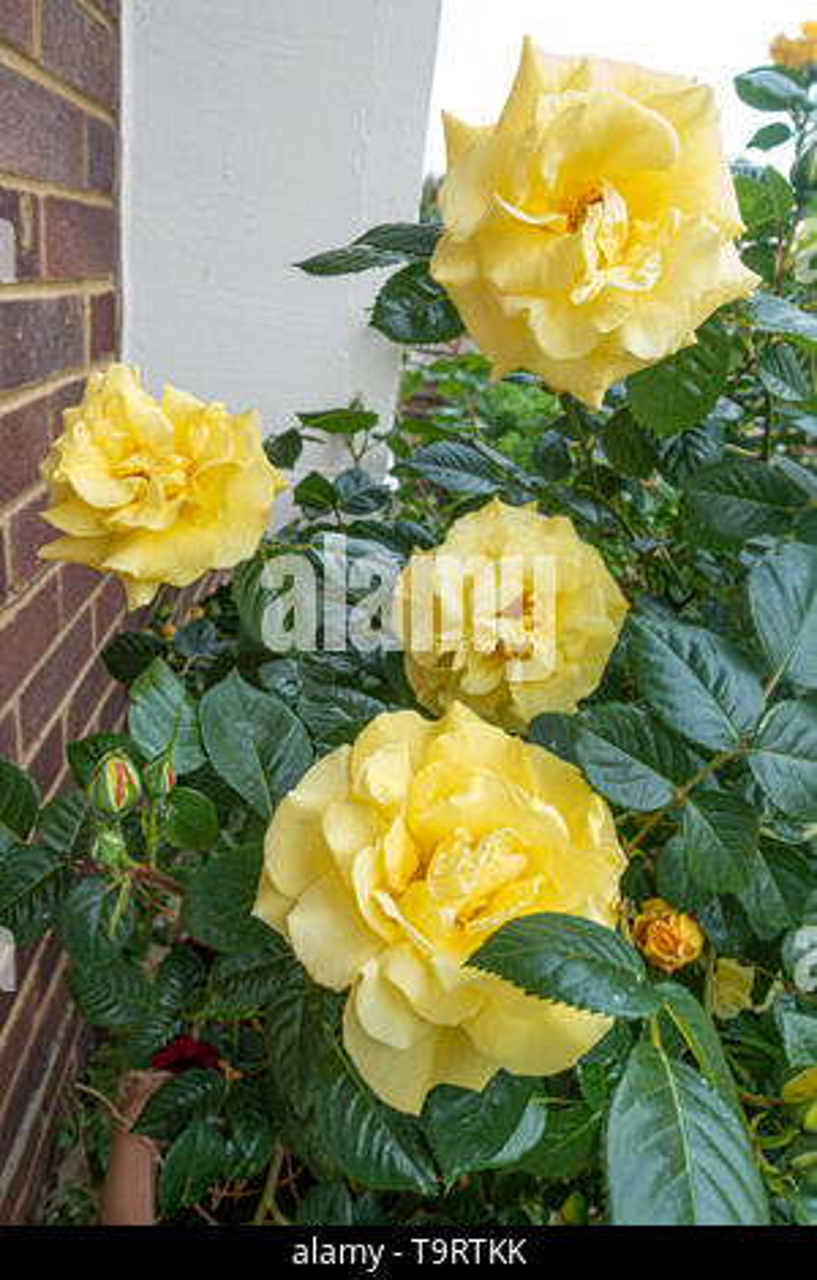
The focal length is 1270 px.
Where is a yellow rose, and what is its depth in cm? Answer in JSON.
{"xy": [439, 894], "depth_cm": 36.4}
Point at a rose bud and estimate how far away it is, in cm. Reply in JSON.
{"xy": [665, 935], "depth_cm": 48.6}
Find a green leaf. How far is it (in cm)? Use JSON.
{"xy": [570, 965], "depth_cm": 34.0}
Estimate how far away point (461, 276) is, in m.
0.410
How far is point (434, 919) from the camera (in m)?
0.362
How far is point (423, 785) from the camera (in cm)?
37.8
